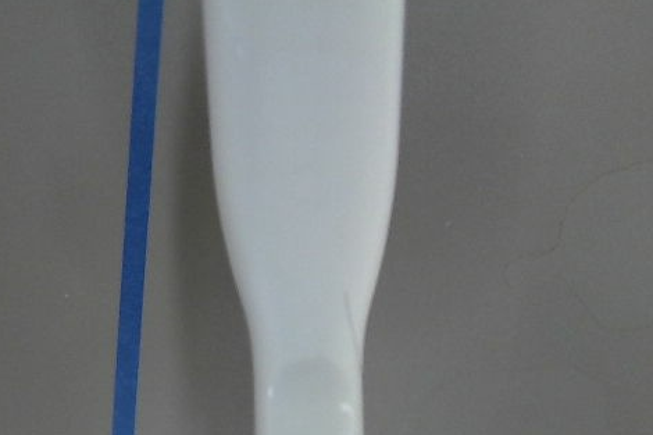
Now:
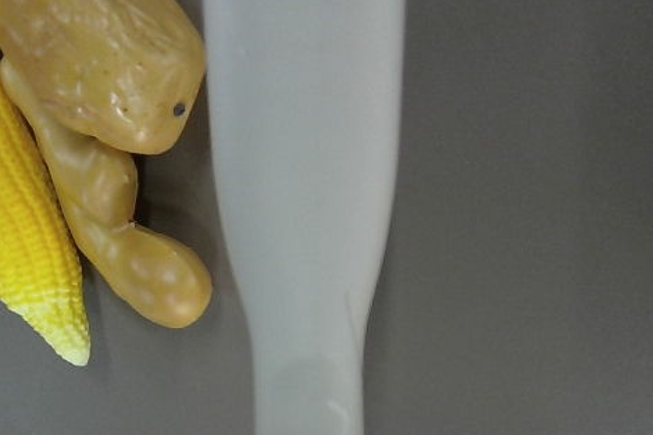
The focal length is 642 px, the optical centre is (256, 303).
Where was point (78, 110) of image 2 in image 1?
out of view
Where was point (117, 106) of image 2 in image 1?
out of view
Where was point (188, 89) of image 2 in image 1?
out of view
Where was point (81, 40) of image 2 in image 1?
out of view
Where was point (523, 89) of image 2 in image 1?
out of view
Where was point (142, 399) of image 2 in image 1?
out of view
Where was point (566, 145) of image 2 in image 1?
out of view
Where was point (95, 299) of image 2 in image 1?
out of view
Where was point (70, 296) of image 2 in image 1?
out of view
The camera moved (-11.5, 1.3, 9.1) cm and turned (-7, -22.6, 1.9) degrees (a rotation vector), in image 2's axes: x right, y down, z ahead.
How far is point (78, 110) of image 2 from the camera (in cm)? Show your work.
In image 1: out of view, so can't triangulate
Estimated depth ≈ 22.4 cm
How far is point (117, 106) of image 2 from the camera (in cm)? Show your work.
In image 1: out of view, so can't triangulate
Estimated depth ≈ 21.9 cm
